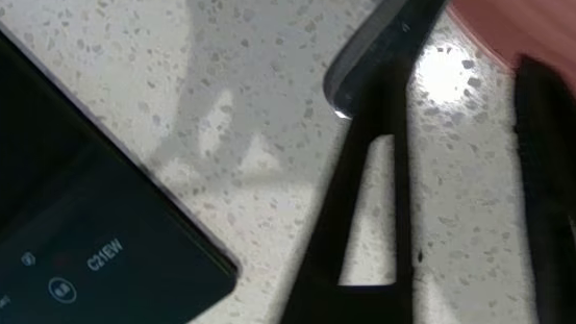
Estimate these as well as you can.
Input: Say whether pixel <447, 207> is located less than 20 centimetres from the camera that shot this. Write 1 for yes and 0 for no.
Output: 0
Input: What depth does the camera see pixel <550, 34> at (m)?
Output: That's 0.184 metres.
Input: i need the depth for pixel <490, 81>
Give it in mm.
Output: I'd estimate 210 millimetres.
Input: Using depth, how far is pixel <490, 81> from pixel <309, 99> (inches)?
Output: That's roughly 2.4 inches.
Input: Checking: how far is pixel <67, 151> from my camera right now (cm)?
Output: I'd say 27.6 centimetres.
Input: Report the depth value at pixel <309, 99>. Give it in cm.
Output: About 23.5 centimetres.
